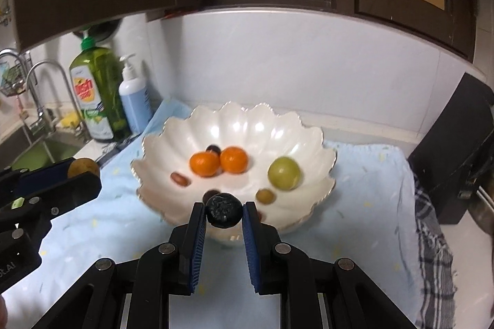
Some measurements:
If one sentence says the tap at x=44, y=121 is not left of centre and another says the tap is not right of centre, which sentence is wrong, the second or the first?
The first
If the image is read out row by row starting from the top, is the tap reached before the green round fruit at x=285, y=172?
Yes
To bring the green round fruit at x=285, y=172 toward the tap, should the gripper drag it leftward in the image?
Yes
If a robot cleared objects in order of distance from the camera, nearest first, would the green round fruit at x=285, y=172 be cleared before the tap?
Yes
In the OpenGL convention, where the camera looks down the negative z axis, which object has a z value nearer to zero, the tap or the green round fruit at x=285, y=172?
The green round fruit
